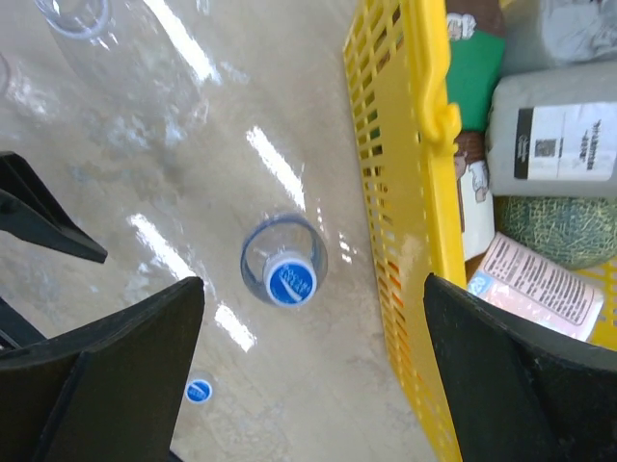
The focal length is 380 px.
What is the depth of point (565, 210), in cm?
35.5
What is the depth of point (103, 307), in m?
0.399
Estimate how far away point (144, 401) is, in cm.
9.7
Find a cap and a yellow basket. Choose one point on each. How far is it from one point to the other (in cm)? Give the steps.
Cap: pixel (290, 278), depth ≈ 21.2 cm
Yellow basket: pixel (397, 47), depth ≈ 24.0 cm
Gap in the image plane ≈ 15.9 cm
Depth gap = 24.0 − 21.2 = 2.8 cm
Total distance = √(gap in the image plane² + depth gap²) = √(15.9² + 2.8²) = 16.1 cm
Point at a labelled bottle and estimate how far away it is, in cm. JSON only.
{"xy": [283, 259], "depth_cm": 21.4}
